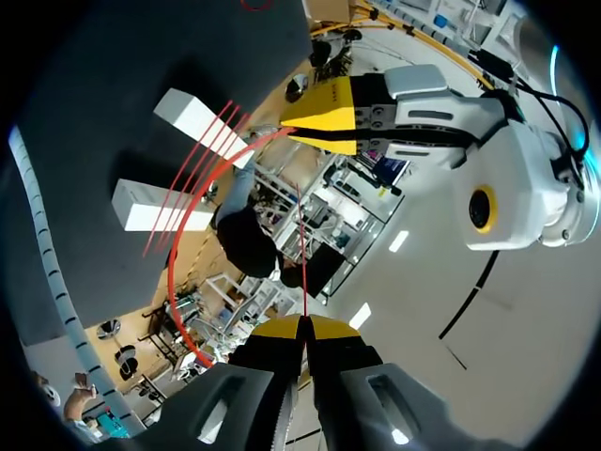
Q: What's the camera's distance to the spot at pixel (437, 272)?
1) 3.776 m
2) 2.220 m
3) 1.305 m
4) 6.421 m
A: 2
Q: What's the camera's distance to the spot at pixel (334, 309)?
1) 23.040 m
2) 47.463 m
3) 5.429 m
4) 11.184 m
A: 3
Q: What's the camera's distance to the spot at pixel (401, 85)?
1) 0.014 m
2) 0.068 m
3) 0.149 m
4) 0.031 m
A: 2
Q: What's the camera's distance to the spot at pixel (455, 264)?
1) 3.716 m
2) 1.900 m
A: 2
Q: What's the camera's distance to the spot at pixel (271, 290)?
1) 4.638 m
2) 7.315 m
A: 1
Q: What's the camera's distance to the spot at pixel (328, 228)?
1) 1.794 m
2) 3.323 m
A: 2
